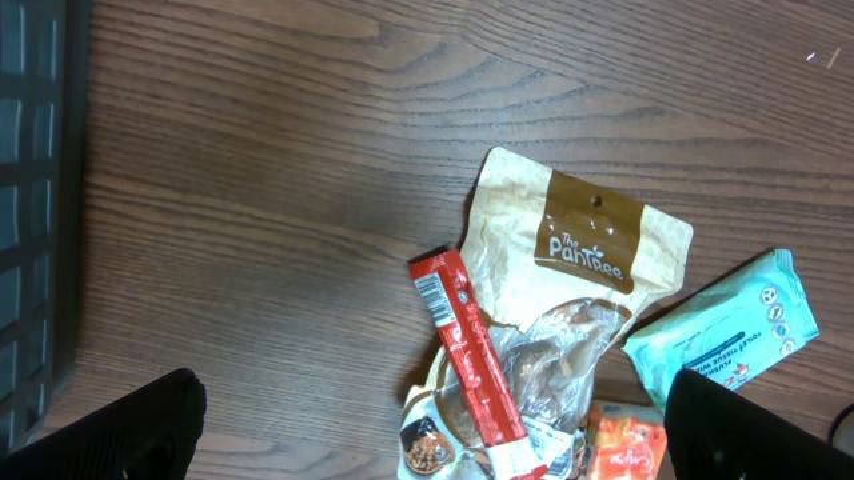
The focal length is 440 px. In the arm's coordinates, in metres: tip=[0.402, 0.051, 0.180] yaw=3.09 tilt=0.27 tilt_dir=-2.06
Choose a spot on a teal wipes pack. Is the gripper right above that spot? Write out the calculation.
Teal wipes pack: pixel (734, 331)
Where the gripper would land: (393, 233)
Gap right in the picture ≈ 0.231 m
Gap up in the picture ≈ -0.066 m
Picture right, in the arm's axes = (cos(yaw), sin(yaw)) = (cos(3.09), sin(3.09)) = (-0.999, 0.052)
Picture up, in the arm's axes = (-sin(yaw), cos(yaw)) = (-0.052, -0.999)
Move = gap right × picture right + gap up × picture up = 0.231 × (-0.999, 0.052) + (-0.066) × (-0.052, -0.999) = (-0.227, 0.078) m
New position = tip + move = (0.402, 0.051) + (-0.227, 0.078) = (0.175, 0.129) m
Distance to move = √((-0.227)² + 0.078²) = 0.240 m
Lined up (within 0.02 m)? 0.240 ≥ 0.02, so no
